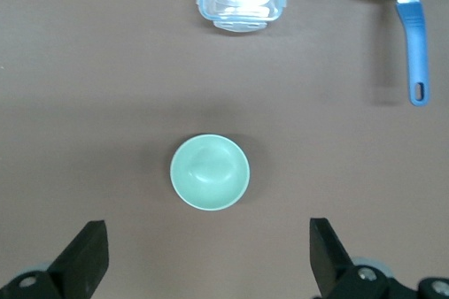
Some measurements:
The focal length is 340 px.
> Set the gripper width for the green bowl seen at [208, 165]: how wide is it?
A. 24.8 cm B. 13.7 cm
B
